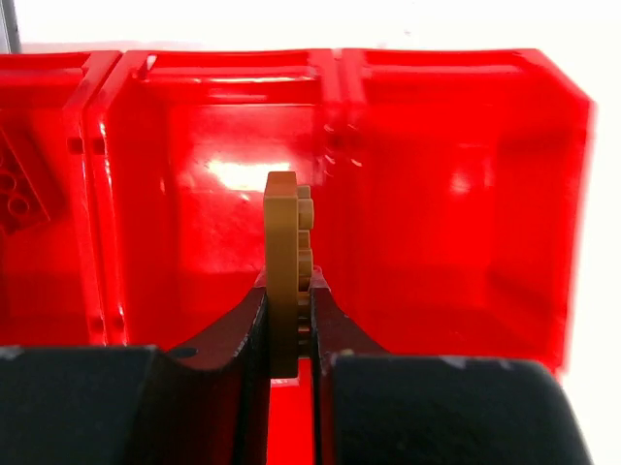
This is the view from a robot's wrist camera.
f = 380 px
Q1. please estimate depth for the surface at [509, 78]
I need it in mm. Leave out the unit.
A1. 206

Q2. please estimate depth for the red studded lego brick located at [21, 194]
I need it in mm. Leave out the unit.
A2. 239

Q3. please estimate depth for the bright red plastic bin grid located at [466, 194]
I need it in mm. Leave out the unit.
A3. 258

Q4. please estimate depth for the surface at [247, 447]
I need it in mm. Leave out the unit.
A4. 78

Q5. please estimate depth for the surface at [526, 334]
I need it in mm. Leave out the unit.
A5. 221

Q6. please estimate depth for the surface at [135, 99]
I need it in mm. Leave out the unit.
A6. 199

